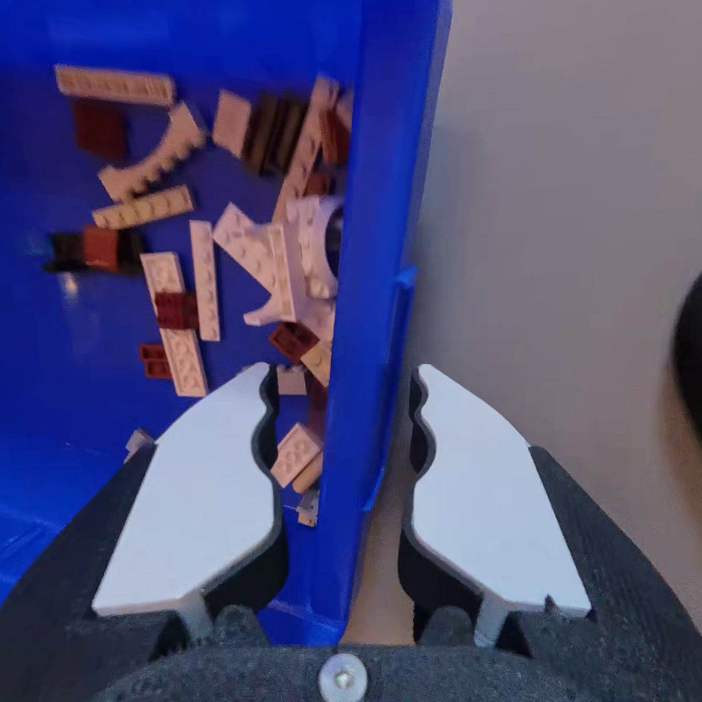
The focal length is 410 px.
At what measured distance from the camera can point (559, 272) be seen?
0.472 feet

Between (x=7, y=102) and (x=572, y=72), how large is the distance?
21.1 cm

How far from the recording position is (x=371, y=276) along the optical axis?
0.110 m

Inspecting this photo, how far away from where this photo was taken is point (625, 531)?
0.161m

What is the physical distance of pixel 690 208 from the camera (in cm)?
13.0

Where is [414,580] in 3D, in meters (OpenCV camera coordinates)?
(0.011, 0.042, 0.070)

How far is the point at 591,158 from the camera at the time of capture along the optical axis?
13.4 cm

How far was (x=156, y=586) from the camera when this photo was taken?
0.060m

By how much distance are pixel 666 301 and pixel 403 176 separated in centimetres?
10.0

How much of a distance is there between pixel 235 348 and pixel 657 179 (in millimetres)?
161

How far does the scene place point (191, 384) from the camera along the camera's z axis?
19.2cm

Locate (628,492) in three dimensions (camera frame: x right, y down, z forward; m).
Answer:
(0.108, 0.056, 0.157)

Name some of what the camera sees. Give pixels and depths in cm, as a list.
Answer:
- blue bin (378, 278): 11.0 cm
- small white plate (295, 454): 18.8 cm

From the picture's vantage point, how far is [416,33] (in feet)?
0.302
